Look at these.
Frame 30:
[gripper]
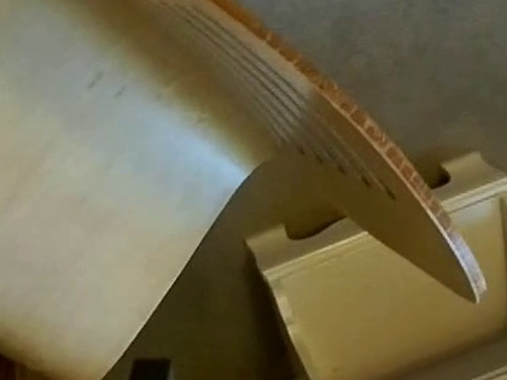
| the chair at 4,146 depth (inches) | 36.4 |
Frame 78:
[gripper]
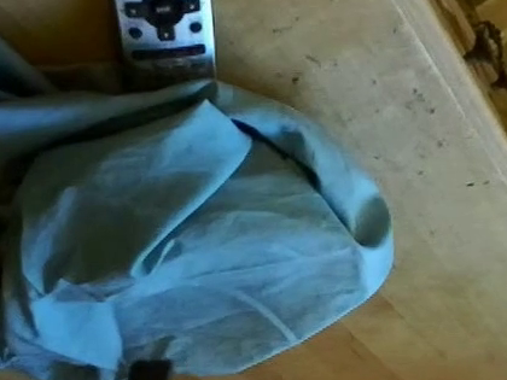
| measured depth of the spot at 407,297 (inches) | 29.6 |
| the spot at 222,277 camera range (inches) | 20.1 |
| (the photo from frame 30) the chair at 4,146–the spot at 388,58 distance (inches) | 28.6 |
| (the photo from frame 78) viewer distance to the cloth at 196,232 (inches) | 18.9 |
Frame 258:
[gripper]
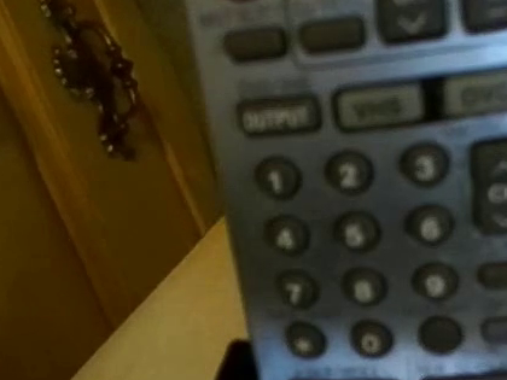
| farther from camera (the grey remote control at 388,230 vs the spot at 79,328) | spot at 79,328 |
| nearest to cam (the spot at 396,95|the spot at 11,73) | spot at 396,95 |
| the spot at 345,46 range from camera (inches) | 4.9 |
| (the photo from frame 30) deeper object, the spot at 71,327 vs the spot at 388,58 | spot at 388,58 |
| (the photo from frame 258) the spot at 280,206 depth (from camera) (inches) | 5.3 |
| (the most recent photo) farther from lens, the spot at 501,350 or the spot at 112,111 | spot at 112,111 |
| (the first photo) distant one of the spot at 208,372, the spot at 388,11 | spot at 208,372 |
